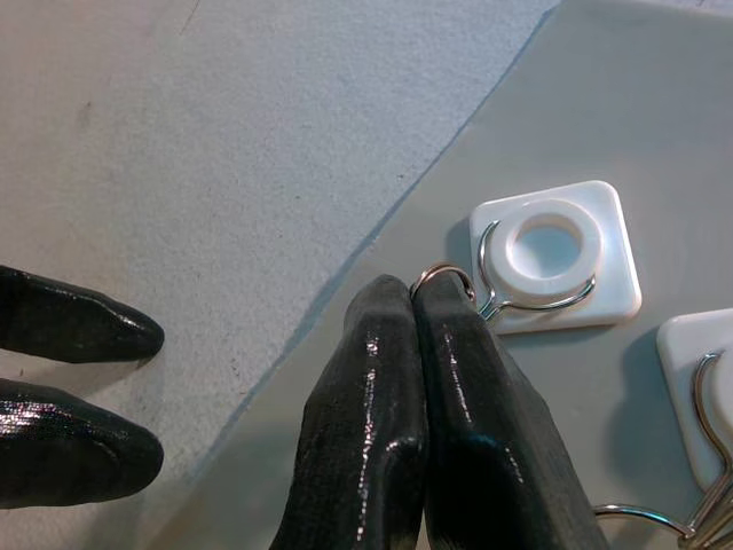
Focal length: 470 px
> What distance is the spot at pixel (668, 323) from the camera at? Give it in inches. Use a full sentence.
In this image, the depth of the spot at pixel (668, 323) is roughly 4.8in.
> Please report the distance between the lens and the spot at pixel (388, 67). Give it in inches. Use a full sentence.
The photo places the spot at pixel (388, 67) at a depth of 7.9in.
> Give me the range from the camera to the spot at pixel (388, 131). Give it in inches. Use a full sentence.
From the viewpoint of this photo, the spot at pixel (388, 131) is 7.5in away.
